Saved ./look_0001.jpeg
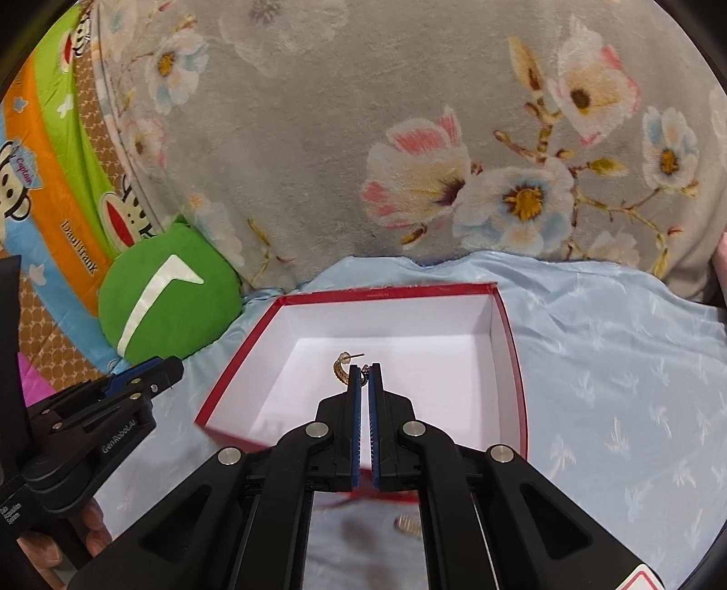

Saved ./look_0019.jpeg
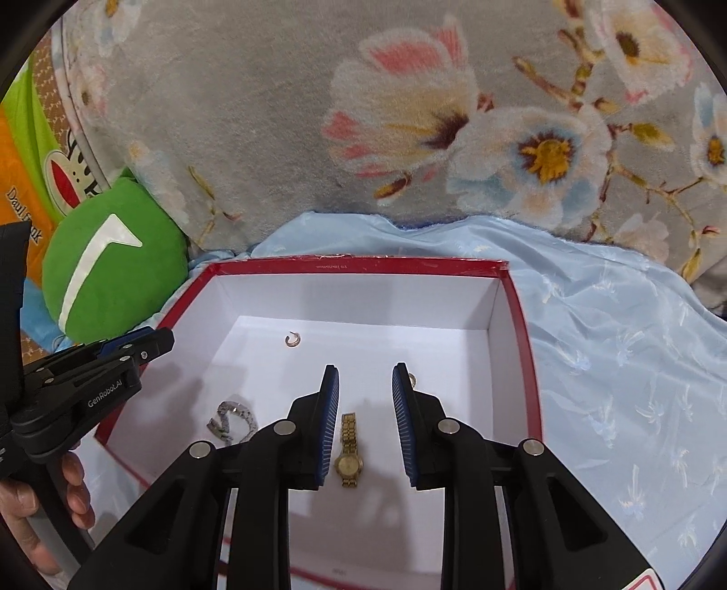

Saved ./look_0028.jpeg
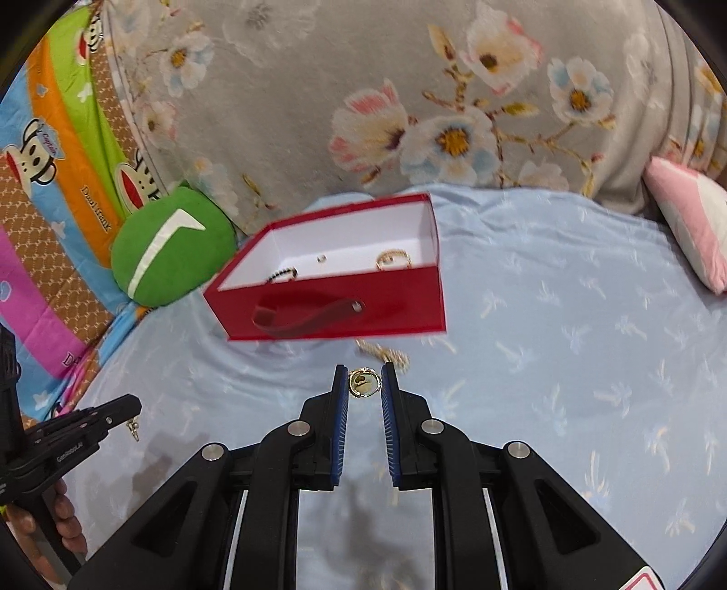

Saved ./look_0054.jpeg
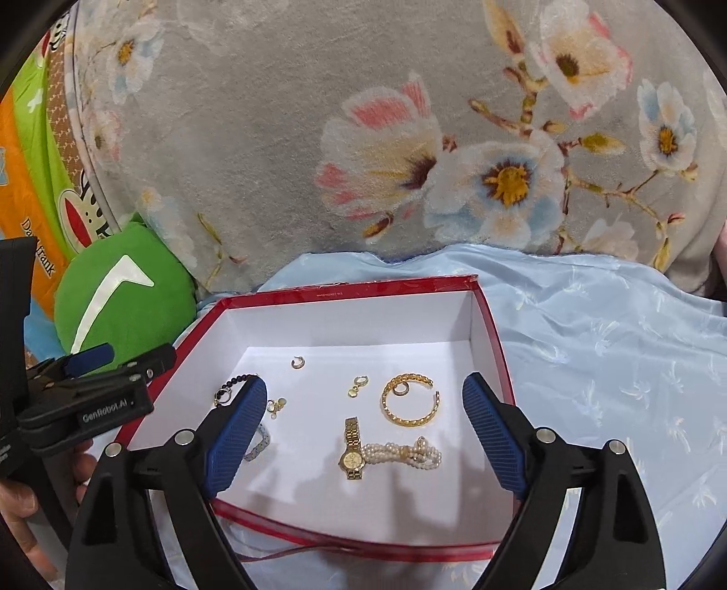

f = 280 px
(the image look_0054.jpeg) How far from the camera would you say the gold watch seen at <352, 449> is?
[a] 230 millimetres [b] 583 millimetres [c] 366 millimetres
a
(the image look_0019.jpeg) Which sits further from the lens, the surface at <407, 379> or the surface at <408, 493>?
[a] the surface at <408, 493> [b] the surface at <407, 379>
a
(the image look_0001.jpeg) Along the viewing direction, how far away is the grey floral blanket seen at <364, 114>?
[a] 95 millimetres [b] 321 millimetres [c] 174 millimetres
b
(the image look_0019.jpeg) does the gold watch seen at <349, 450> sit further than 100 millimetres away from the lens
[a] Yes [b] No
a
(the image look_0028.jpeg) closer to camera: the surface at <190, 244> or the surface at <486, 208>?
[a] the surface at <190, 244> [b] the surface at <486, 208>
b
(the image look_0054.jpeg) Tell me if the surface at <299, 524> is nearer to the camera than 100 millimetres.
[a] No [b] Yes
a
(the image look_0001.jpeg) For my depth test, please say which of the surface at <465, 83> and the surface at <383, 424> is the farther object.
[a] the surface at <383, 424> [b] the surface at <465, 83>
b
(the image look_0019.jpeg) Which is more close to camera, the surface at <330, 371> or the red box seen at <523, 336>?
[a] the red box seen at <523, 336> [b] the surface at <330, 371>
b
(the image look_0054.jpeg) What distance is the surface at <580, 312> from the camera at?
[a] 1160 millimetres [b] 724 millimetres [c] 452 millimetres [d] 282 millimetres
d
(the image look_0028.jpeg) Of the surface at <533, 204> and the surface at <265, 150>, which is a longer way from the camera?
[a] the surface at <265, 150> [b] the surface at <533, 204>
a
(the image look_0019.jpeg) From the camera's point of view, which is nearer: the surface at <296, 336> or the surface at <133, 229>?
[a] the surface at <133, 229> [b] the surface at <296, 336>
b
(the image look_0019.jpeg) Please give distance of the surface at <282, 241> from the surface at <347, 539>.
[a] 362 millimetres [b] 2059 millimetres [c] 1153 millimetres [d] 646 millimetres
a
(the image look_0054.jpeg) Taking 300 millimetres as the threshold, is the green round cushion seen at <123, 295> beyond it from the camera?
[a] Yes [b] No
a
